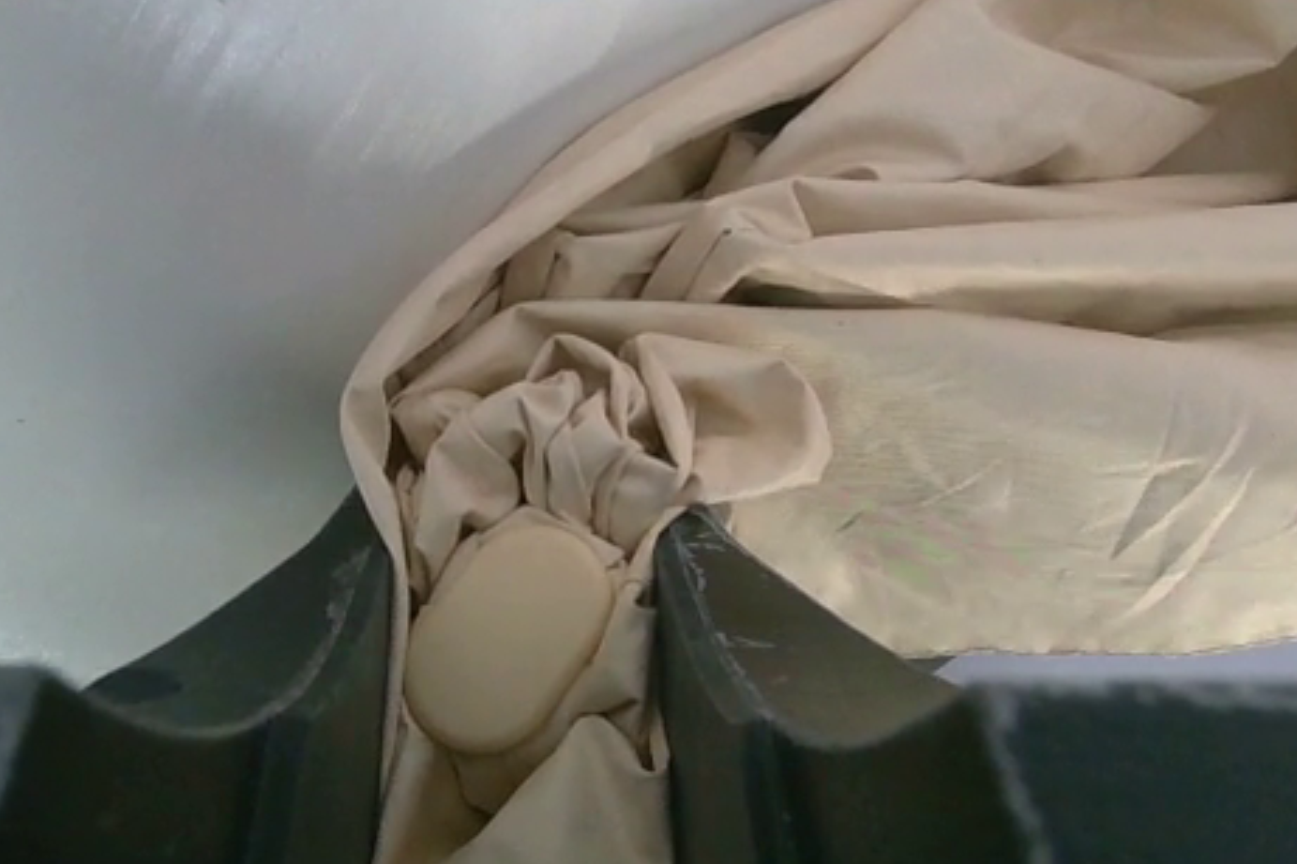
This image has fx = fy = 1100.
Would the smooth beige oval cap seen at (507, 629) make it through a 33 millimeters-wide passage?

yes

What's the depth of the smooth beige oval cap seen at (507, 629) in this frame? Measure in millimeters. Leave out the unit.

116

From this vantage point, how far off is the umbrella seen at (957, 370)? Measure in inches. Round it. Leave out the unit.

6

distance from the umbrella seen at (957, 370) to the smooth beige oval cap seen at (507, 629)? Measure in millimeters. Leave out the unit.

76

